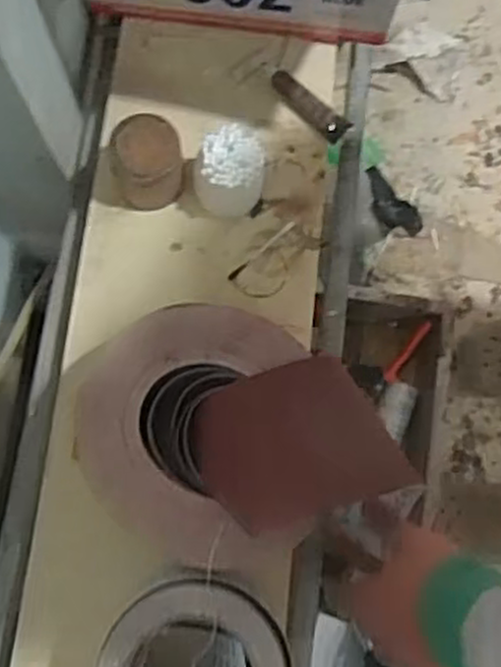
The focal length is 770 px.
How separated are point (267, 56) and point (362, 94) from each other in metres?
0.11

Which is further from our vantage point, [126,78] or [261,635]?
[126,78]

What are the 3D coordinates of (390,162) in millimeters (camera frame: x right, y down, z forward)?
(223, -273, 1214)

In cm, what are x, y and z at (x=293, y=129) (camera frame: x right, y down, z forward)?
(3.9, -18.3, 67.9)

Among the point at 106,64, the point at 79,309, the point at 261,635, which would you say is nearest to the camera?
the point at 261,635

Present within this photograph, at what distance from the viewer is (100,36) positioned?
2.412 ft

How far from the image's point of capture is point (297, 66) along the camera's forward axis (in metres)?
0.71

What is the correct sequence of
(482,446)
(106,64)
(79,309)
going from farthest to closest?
(482,446)
(106,64)
(79,309)

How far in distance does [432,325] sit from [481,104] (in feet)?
1.40

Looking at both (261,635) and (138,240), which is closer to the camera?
(261,635)

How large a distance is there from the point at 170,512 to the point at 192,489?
0.02 metres

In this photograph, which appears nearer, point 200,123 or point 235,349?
point 235,349

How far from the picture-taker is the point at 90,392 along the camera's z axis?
1.773 feet

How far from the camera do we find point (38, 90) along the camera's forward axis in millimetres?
575

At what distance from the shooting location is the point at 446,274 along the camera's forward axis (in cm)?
118.5

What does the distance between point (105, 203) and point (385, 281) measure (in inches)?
24.16

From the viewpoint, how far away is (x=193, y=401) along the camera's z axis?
1.736ft

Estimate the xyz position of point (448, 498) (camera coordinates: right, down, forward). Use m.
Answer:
(0.273, 0.224, 1.093)

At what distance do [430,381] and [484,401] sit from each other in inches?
3.29

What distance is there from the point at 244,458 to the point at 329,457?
5.6cm

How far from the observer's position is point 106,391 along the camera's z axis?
0.54 meters

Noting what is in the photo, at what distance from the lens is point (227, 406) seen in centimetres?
52.7

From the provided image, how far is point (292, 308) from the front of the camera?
65.4 centimetres
